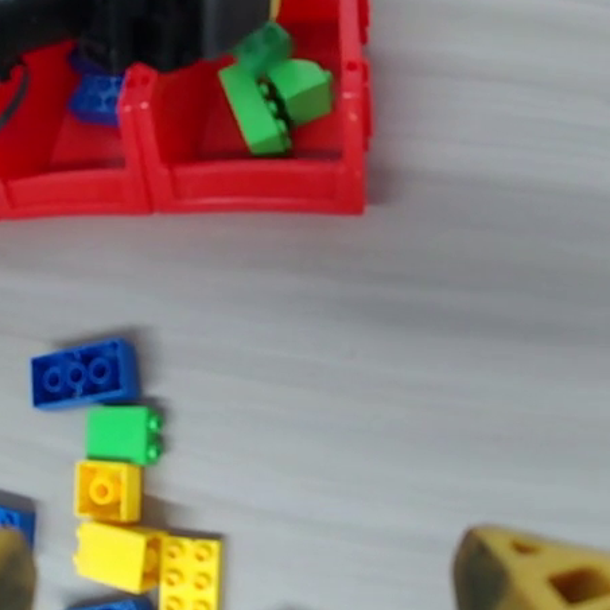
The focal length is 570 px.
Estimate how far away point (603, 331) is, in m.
0.26
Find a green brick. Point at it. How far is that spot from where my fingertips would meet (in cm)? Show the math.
Where the fingertips would meet: pixel (264, 564), depth: about 9.0 cm
Green brick: pixel (121, 432), depth: about 29.7 cm
Ahead = object depth - fingertip depth = 29.7 - 9.0 = 20.7 cm
Right of the fingertips: about -7.3 cm
Down from the fingertips: about 3.2 cm
Total distance = sqrt(ahead^2 + right^2 + down^2) = sqrt(20.7^2 + (-7.3)^2 + 3.2^2) = 22.2 cm
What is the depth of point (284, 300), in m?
0.31
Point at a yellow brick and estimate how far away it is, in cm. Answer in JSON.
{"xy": [117, 555], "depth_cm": 25.8}
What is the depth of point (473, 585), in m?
0.08
